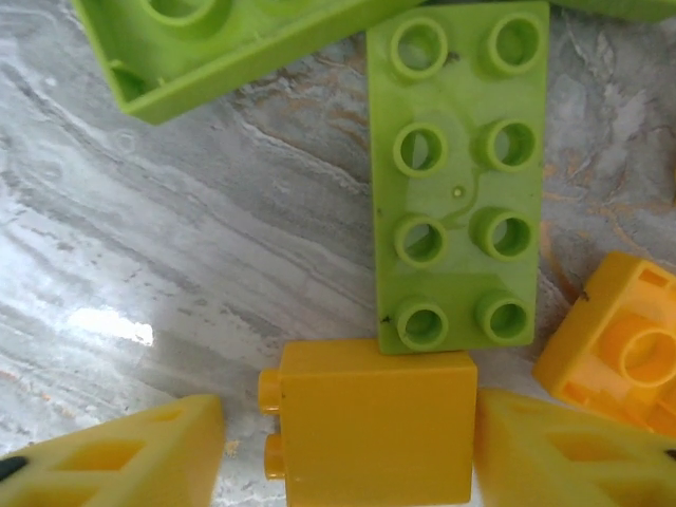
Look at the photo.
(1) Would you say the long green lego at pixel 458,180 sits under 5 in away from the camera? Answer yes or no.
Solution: yes
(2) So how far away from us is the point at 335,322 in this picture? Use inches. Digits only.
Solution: 3.6
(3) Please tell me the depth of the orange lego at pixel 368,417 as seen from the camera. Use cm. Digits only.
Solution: 7.9
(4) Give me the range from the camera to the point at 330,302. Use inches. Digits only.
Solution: 3.5
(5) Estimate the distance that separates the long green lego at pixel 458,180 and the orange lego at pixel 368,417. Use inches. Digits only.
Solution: 1.9
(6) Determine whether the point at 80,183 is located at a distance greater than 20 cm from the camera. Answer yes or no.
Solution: no
